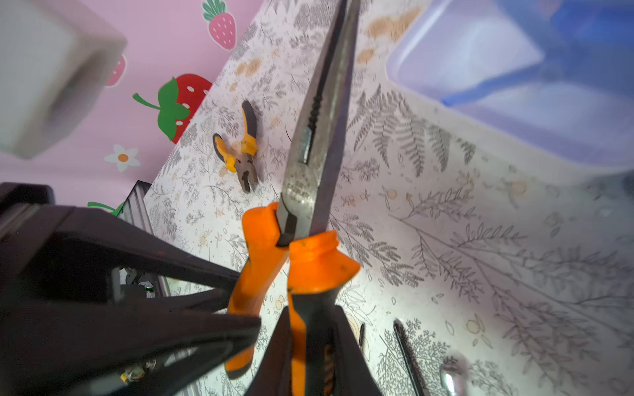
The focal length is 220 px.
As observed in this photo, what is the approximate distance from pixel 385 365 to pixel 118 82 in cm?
61.1

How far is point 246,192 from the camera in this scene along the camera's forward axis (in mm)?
302

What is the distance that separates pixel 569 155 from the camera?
0.151 meters

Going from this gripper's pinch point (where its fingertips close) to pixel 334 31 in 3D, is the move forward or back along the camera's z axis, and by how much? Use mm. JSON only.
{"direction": "back", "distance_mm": 28}

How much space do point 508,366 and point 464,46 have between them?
24.5 centimetres

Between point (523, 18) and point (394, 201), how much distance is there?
18.2 cm

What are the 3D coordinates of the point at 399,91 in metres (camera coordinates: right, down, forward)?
(0.091, -0.100, 0.235)

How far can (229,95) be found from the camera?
1.414 feet

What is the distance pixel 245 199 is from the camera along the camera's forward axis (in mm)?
318

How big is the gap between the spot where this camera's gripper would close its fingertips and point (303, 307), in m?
0.034

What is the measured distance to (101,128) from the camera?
1.494 ft

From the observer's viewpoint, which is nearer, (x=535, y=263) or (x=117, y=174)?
(x=535, y=263)

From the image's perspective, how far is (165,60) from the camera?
0.465 meters

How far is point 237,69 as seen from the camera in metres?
0.445

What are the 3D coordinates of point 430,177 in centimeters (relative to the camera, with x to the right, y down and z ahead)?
(10.2, -1.3, 19.4)

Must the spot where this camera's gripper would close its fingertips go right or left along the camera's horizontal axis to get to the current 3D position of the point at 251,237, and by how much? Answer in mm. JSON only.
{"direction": "left", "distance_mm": 22}

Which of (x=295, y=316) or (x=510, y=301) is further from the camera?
(x=510, y=301)

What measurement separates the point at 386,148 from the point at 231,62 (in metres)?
0.408

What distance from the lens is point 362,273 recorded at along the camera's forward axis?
0.658ft

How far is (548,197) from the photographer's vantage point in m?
0.150

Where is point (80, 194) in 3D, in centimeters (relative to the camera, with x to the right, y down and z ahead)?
(-51.2, 0.4, 48.6)

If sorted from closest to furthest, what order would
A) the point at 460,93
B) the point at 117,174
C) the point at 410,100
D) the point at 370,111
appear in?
1. the point at 460,93
2. the point at 410,100
3. the point at 370,111
4. the point at 117,174

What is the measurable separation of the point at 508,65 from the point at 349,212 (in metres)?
0.178

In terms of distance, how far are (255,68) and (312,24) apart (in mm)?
124

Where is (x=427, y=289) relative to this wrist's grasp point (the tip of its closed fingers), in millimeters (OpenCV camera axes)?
(89, 19, 77)

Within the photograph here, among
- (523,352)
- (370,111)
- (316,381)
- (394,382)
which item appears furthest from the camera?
(370,111)

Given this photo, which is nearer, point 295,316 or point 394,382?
point 295,316
